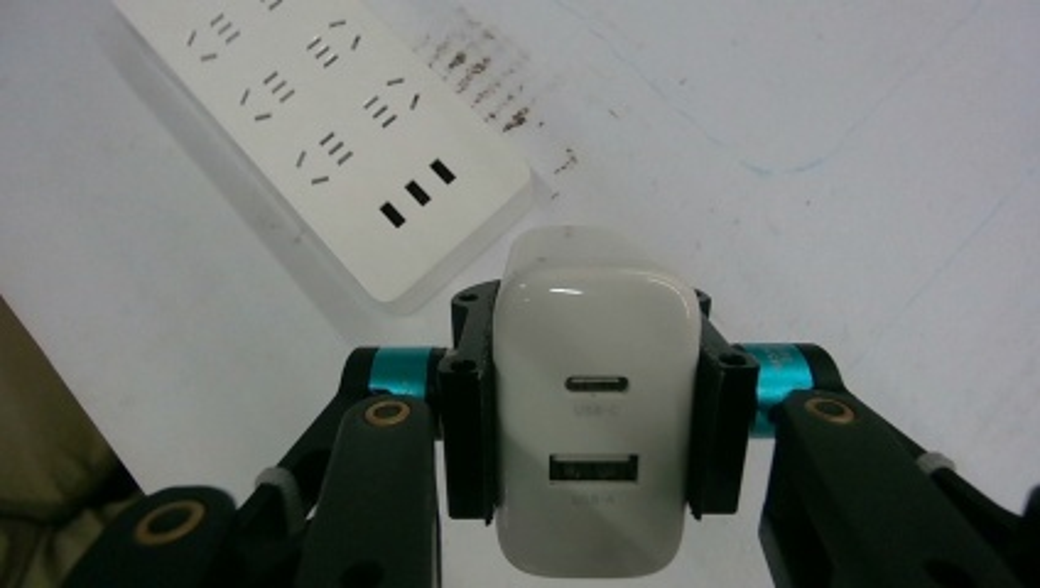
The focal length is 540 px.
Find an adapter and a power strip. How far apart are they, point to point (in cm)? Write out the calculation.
Adapter: pixel (597, 314), depth ~ 7.6 cm
Power strip: pixel (391, 170), depth ~ 22.7 cm
Offset across the image ~ 8.6 cm
Depth offset = 22.7 - 7.6 = 15.1 cm
Total distance = sqrt(offset across the image**2 + depth offset**2) = sqrt(8.6**2 + 15.1**2) = 17.4 cm
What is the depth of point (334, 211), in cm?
22.4
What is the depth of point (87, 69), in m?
0.28
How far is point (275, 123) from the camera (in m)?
0.23
